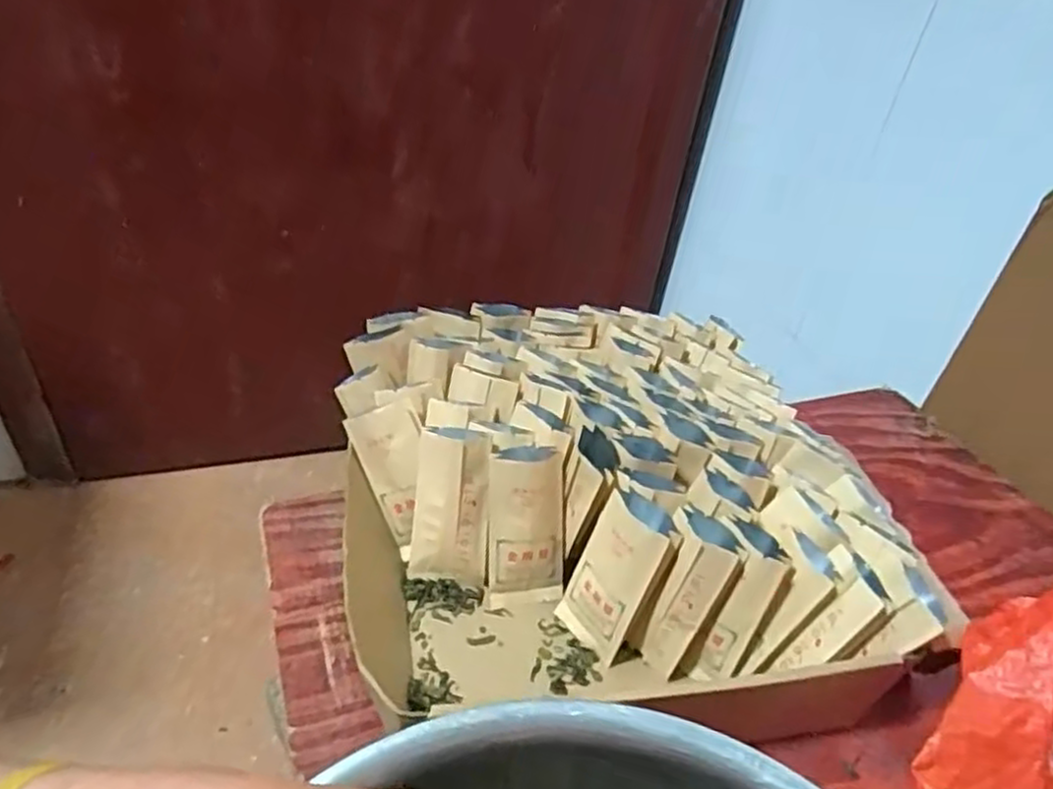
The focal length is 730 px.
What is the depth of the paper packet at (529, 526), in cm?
49.8
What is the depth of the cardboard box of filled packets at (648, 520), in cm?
53.1
